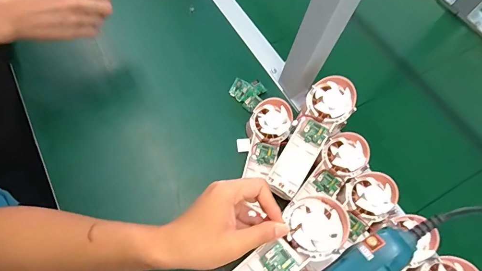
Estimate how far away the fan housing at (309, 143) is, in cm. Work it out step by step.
Edge pixels: (348, 78), (271, 188)
Physical size ≈ 19.0 cm
Size in the image = √((348 − 271)² + (188 − 78)²) = 134 px
Focal length ≈ 310 px
Depth = focal length × physical size ÷ size in the image = 310 × 19.0 ÷ 134 = 44.0 cm
